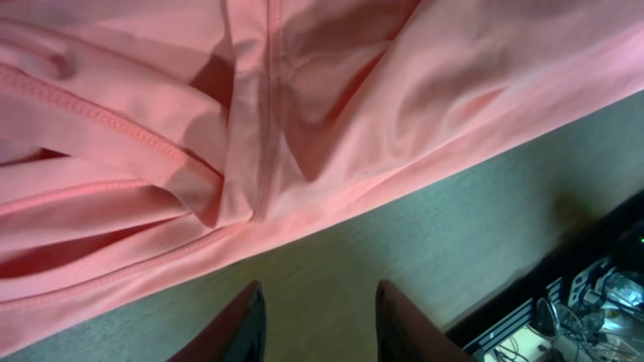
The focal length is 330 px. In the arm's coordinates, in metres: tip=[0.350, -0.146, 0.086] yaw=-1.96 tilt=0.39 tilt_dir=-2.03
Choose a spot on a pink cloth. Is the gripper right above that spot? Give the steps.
Pink cloth: at (219, 122)
Going straight down, the gripper lands at: (265, 190)
Gap right in the picture ≈ -0.015 m
Gap up in the picture ≈ 0.031 m
Picture right, in the arm's axes = (cos(yaw), sin(yaw)) = (cos(-1.96), sin(-1.96)) = (-0.379, -0.925)
Picture up, in the arm's axes = (-sin(yaw), cos(yaw)) = (0.925, -0.379)
Move = gap right × picture right + gap up × picture up = -0.015 × (-0.379, -0.925) + 0.031 × (0.925, -0.379) = (0.034, 0.002) m
New position = tip + move = (0.350, -0.146) + (0.034, 0.002) = (0.384, -0.144) m
Distance to move = √(0.034² + 0.002²) = 0.034 m
Lined up (within 0.02 m)? 0.034 ≥ 0.02, so no
